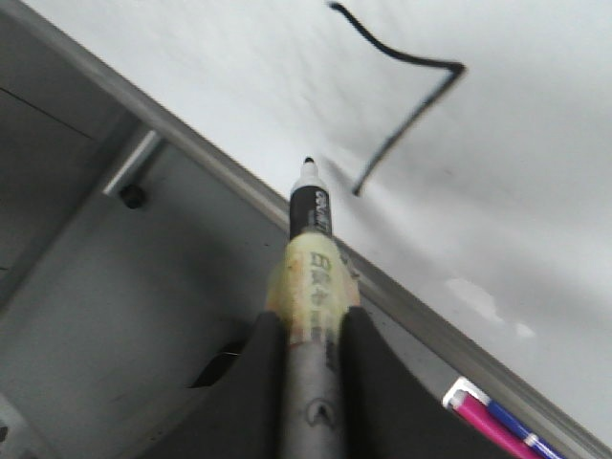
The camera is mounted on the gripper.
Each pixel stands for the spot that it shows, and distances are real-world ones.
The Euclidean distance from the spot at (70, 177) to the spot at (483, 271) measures 129.4 centimeters.
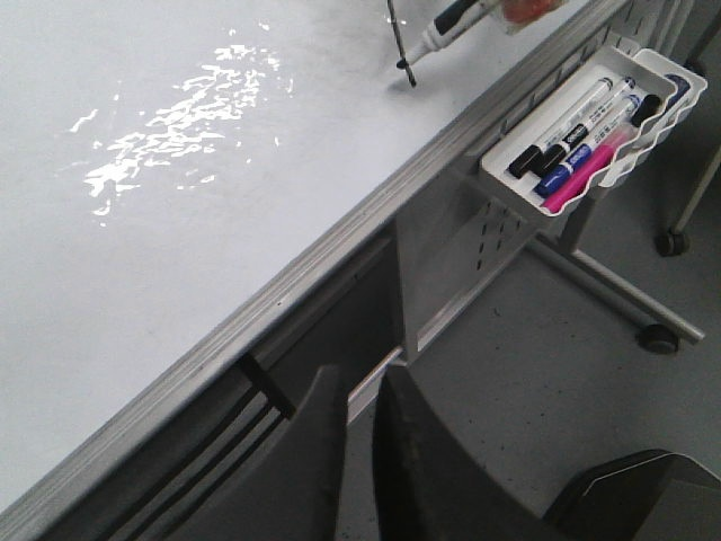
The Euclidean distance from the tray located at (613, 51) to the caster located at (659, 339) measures 70.6 centimeters.
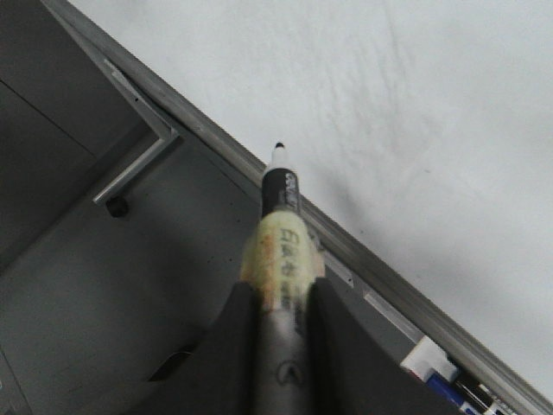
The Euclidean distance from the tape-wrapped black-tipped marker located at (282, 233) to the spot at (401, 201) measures 13.6 centimeters.
